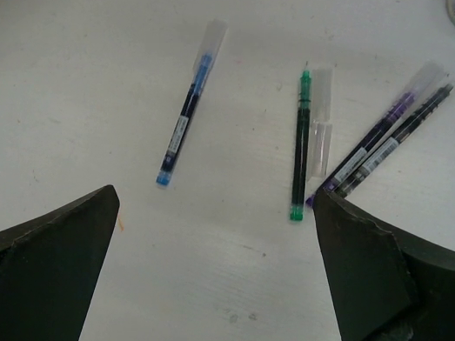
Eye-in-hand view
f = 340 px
the green pen at pixel <300, 144> horizontal side vs hand = Right
the black pen at pixel <406, 127> left/right of gripper = Right
the purple pen at pixel <377, 132> sideways distance from gripper = 12 centimeters to the right
the black pen at pixel <406, 127> depth along approach from the fingertips = 9 centimeters
the blue pen at pixel <184, 119> forward distance from tips along the approach axis = 12 centimeters
TCP advance needed to reach the purple pen at pixel <377, 132> = 9 centimeters
